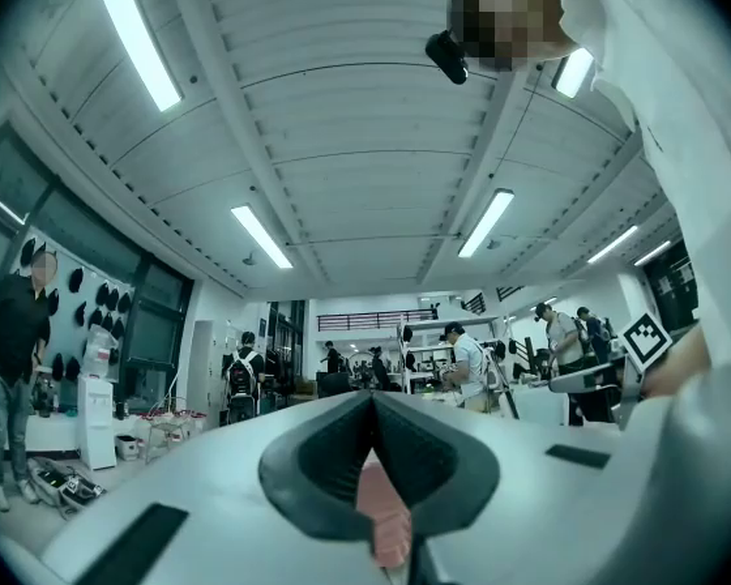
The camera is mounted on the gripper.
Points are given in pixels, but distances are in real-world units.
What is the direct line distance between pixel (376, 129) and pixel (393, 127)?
Between pixel (376, 129) and pixel (393, 127), the distance is 0.15 m.
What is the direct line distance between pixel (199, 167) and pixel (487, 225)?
Between pixel (199, 167) and pixel (487, 225), the distance is 3.17 m.
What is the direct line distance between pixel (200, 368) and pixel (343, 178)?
Between pixel (200, 368) and pixel (343, 178), the distance is 3.29 m.
